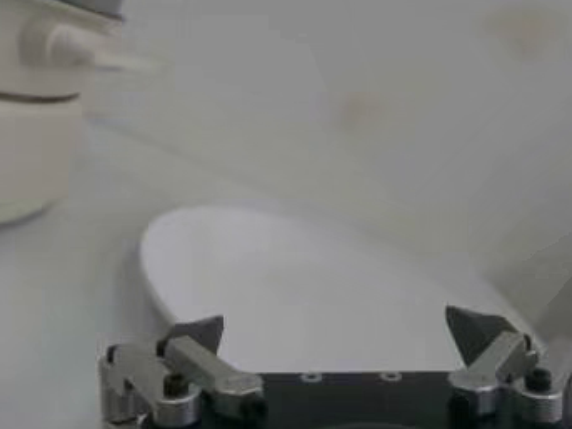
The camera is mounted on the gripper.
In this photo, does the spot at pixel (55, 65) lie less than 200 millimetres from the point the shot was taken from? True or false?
False.
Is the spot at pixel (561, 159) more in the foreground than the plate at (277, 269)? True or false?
False.
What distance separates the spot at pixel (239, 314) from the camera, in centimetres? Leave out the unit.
37.0
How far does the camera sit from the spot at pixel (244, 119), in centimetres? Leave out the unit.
71.5
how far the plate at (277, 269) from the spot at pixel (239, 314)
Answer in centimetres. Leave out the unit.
10.1
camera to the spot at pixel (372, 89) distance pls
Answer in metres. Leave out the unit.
0.710
